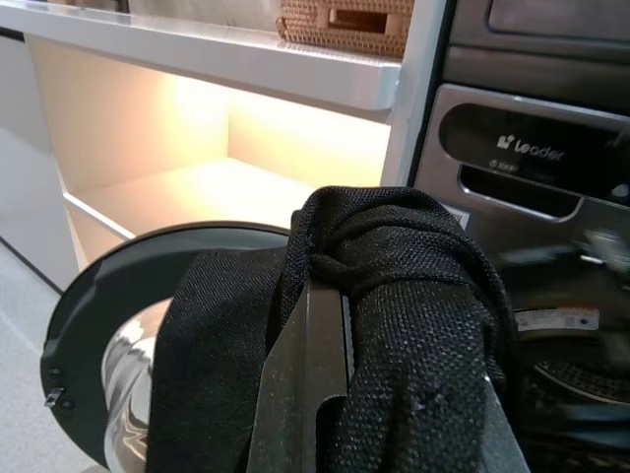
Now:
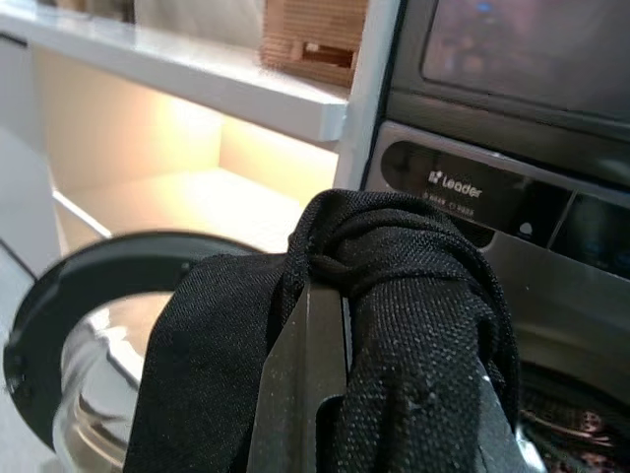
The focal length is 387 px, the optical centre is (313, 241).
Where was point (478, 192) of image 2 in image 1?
[560, 155]
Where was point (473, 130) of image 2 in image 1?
[554, 84]
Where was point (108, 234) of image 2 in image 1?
[130, 234]
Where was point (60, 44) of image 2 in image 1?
[61, 32]
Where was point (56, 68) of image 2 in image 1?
[56, 61]
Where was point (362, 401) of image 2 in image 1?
on the gripper
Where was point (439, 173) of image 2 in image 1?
[511, 137]
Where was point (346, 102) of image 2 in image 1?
[400, 65]
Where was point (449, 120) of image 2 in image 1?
[523, 75]
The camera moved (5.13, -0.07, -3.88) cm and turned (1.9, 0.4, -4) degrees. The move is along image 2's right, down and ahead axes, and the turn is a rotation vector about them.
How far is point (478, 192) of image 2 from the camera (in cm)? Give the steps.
Same point in image 1: (560, 155)
Lens distortion: small
Without the rotation = (560, 155) rotated by (-1.9, -0.4, 4) degrees = (560, 186)
Shift in x = 560 − 478 = 82 px
Pixels from centre = 560 − 313 = 247 px
Depth = (focal length × move right − pixels from centre × move ahead) ÷ shift = (387 × 5.13 − 247 × (-3.88)) ÷ 82 = (1985.31 − (-958.36)) ÷ 82 = 2943.67 ÷ 82 = 35.9 cm
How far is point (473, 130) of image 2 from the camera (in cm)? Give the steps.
Same point in image 1: (554, 84)
Lens distortion: small
Without the rotation = (554, 84) rotated by (-1.9, -0.4, 4) degrees = (557, 116)
Shift in x = 557 − 473 = 84 px
Pixels from centre = 557 − 313 = 244 px
Depth = (focal length × move right − pixels from centre × move ahead) ÷ shift = (387 × 5.13 − 244 × (-3.88)) ÷ 84 = (1985.31 − (-946.72)) ÷ 84 = 2932.03 ÷ 84 = 34.9 cm
